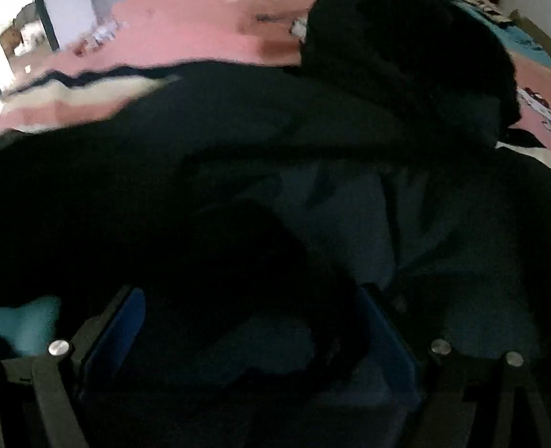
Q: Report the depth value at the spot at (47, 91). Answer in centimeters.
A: 26.9
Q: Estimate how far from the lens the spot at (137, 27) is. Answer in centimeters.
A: 38.7
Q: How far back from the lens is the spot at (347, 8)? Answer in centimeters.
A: 24.6
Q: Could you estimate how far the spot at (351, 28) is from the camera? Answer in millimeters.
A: 240
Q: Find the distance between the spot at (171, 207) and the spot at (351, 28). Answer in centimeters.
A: 24.6
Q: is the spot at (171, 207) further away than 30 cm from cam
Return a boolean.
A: false
